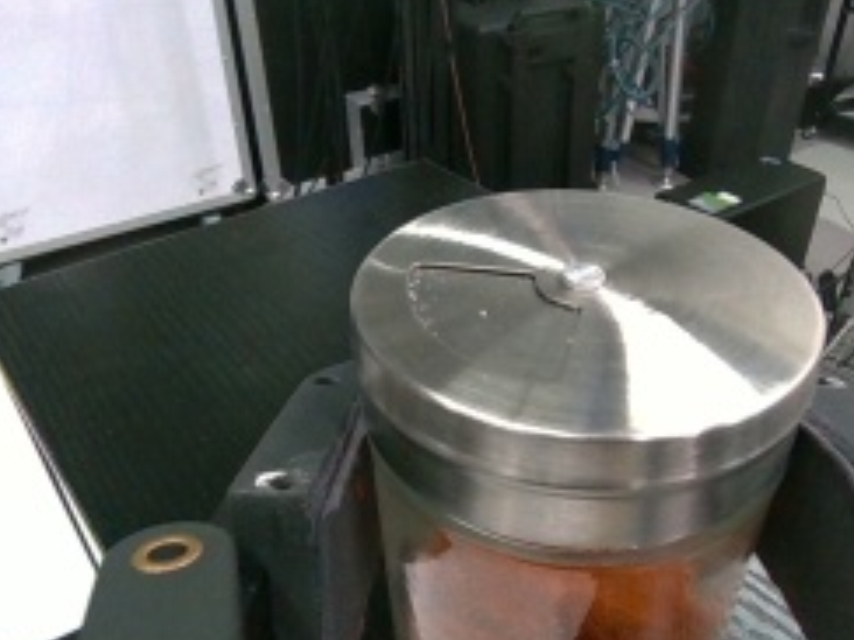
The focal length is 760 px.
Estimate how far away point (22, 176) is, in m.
1.76
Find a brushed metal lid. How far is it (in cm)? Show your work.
Position in the image: (589, 330)
Edge pixels: (352, 290), (807, 404)
Size in the image = √((807 - 352)² + (404 - 290)²) = 469 px
Actual size ≈ 4.5 cm
Distance = focal length × actual size / size in the image = 760 × 4.5 / 469 = 7.3 cm
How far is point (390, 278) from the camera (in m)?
0.08
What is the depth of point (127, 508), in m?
0.19
